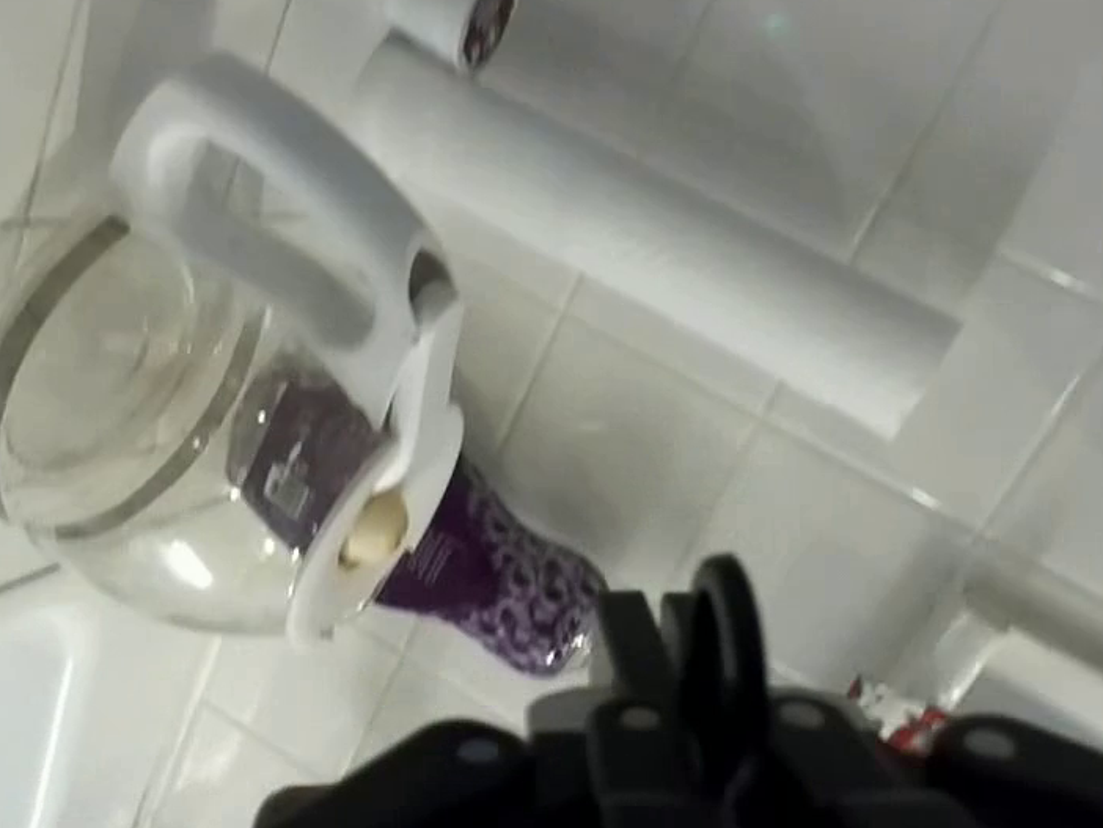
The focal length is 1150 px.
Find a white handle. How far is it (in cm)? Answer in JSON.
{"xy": [214, 106], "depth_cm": 34.2}
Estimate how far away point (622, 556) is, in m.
0.599
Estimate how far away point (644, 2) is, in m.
0.522
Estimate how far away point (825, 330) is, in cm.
45.8
